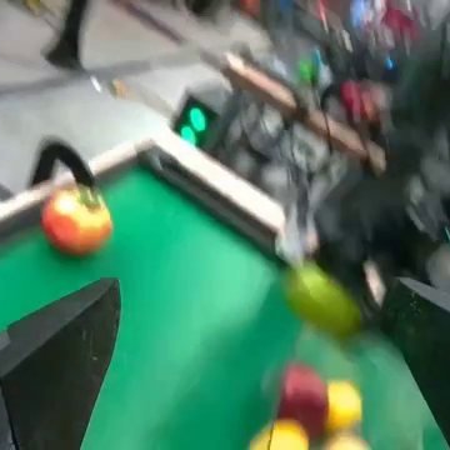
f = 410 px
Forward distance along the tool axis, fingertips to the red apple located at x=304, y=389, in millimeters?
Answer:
roughly 249mm
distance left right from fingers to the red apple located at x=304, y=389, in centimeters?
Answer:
7.6cm right
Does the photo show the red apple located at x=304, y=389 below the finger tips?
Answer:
yes
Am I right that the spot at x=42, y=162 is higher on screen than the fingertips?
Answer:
yes
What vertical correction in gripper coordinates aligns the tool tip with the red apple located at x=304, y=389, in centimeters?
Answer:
25.2cm down
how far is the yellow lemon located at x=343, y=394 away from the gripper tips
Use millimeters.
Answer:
roughly 430mm
